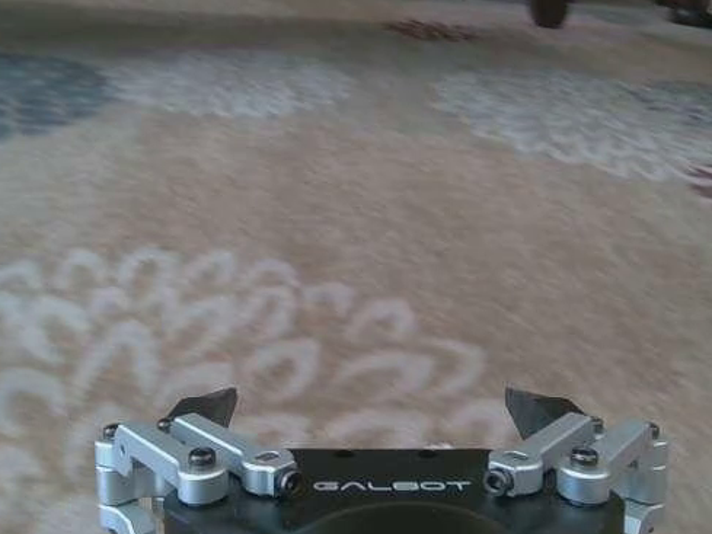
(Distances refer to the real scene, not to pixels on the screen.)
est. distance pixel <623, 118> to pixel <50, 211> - 27.7 inches.
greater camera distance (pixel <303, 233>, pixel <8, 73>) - Pixel <8, 73>.
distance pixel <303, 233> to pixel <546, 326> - 7.6 inches.
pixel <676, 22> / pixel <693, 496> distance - 67.5 inches.
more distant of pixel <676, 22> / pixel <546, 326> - Pixel <676, 22>.
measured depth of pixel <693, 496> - 10.7 inches.
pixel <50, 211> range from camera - 17.4 inches.
